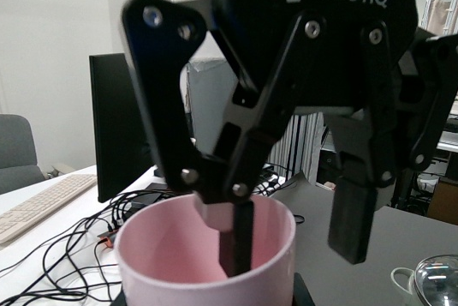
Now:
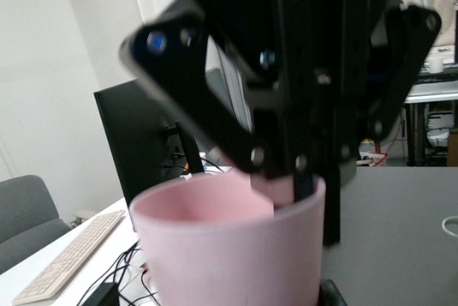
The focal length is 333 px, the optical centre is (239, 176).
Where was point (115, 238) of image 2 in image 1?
[83, 201]
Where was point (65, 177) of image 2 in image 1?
[55, 125]
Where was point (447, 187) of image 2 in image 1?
[414, 235]
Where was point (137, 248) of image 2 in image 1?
[100, 217]
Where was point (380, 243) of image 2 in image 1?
[333, 274]
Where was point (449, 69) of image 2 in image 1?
[454, 120]
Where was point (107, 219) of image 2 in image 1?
[80, 180]
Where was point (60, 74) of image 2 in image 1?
[75, 22]
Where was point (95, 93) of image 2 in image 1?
[90, 57]
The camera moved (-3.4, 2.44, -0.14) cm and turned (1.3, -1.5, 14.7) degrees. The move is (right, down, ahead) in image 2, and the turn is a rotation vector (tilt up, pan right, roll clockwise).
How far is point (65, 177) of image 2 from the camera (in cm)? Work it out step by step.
Same point in image 1: (55, 125)
Lens distortion: small
With the camera's turn undone = (55, 125) rotated by (-1.3, 1.5, -14.7) degrees = (61, 180)
Shift in x = 61 - 65 = -4 px, too small to triangulate
Estimated depth ~ 231.3 cm
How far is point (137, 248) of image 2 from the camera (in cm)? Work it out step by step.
Same point in image 1: (100, 217)
Lens distortion: small
With the camera's turn undone = (100, 217) rotated by (-1.3, 1.5, -14.7) degrees = (125, 257)
Shift in x = 125 - 137 = -12 px
Pixels from centre = 125 - 239 = -114 px
Depth = (focal length * move right - pixels from centre * move ahead) / shift = (333 * (-3.4) - (-114) * (-0.14)) / (-12) = (-1132.2 - 15.96) / (-12) = -1148.16 / (-12) = 95.7 cm
